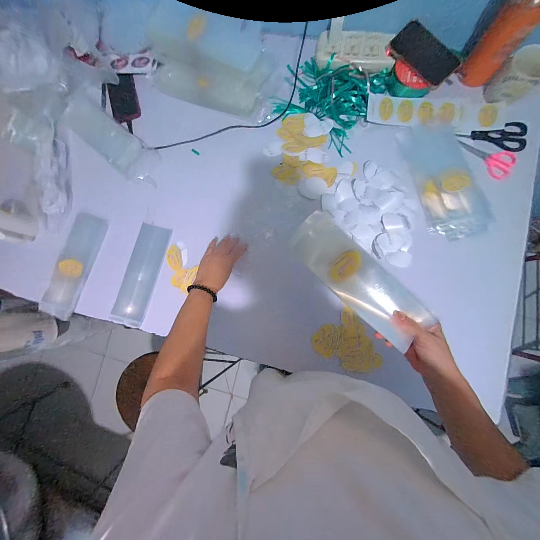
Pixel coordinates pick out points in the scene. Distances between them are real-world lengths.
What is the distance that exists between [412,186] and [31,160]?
3.430ft

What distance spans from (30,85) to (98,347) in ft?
4.284

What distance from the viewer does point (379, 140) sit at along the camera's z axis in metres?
0.607

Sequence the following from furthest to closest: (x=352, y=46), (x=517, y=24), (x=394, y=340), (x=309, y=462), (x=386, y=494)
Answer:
(x=352, y=46) → (x=517, y=24) → (x=394, y=340) → (x=309, y=462) → (x=386, y=494)

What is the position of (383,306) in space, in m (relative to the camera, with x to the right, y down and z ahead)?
(0.200, 0.065, 0.405)

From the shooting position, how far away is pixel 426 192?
57.8 cm

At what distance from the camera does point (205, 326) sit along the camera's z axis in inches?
17.80

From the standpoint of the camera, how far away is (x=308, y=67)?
25.17 inches

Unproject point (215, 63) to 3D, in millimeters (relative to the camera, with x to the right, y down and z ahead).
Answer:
(-146, -551, 614)

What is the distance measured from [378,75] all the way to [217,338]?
2.674 feet

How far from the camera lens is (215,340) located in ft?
1.898

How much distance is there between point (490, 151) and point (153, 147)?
2.894ft

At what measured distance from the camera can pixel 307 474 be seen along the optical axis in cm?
20.6

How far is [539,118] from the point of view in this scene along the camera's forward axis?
58.9cm

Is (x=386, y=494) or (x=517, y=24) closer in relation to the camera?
(x=386, y=494)

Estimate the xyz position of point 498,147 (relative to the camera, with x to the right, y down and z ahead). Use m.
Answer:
(0.564, -0.303, 0.569)

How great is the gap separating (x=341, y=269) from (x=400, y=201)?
0.312 metres

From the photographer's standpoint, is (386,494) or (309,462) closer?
(386,494)

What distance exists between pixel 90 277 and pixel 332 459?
70.8 cm

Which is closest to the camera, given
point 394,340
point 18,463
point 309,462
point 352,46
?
point 309,462

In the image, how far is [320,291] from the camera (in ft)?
1.855

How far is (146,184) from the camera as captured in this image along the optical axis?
64.7cm

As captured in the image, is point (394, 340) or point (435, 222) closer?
point (394, 340)
